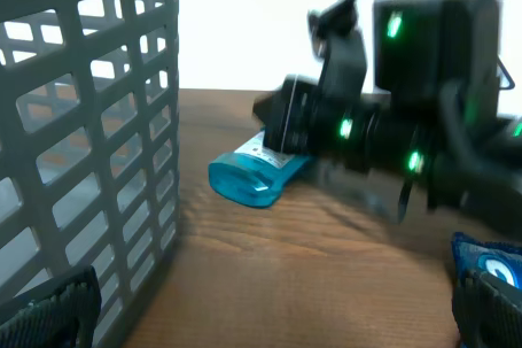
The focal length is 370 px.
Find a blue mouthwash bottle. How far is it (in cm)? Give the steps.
Position in the image: (250, 171)
Edge pixels: (234, 151), (282, 190)
Apparent size = sqrt((282 - 234)**2 + (190 - 151)**2) = 62 px
Physical size ~ 6.0 cm
Distance from the camera = focal length * physical size / apparent size = 370 * 6.0 / 62 = 35.8 cm
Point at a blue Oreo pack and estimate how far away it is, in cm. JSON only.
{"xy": [505, 258], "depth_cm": 28.2}
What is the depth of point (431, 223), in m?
0.353
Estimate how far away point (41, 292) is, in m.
0.078
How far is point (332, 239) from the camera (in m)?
0.334
